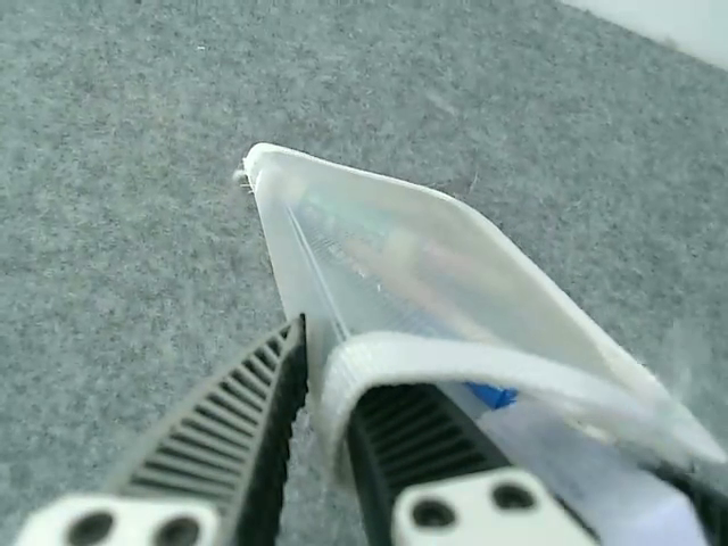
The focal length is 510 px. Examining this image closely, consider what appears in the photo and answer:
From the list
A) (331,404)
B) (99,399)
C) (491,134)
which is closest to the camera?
(331,404)

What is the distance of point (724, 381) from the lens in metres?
0.29

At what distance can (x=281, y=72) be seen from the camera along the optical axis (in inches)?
11.86

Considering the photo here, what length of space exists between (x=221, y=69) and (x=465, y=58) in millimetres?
152

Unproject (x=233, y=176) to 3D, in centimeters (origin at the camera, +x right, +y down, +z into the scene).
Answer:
(-6.9, -5.5, 27.6)

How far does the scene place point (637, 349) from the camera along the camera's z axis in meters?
0.29

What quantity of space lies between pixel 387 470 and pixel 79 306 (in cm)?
21.0

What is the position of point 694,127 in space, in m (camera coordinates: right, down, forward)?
(0.222, -0.101, 0.344)

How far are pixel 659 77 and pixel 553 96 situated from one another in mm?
87

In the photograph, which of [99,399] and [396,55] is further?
[396,55]

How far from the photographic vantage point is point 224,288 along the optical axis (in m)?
0.26

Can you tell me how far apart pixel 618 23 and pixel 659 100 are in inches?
2.50

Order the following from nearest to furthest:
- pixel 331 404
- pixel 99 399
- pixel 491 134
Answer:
pixel 331 404, pixel 99 399, pixel 491 134

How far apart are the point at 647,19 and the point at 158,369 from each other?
15.04 inches

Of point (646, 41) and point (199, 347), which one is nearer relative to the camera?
point (199, 347)

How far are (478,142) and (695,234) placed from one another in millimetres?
146

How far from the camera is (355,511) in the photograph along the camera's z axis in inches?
9.48

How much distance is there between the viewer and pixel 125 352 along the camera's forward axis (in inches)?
9.53

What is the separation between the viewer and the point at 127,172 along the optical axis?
0.27m

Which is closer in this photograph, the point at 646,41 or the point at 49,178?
the point at 49,178

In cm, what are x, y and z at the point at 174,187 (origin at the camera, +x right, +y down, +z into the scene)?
(-9.8, -4.8, 26.9)

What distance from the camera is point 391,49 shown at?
32.0 cm

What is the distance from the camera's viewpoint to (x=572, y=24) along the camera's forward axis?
1.157 feet
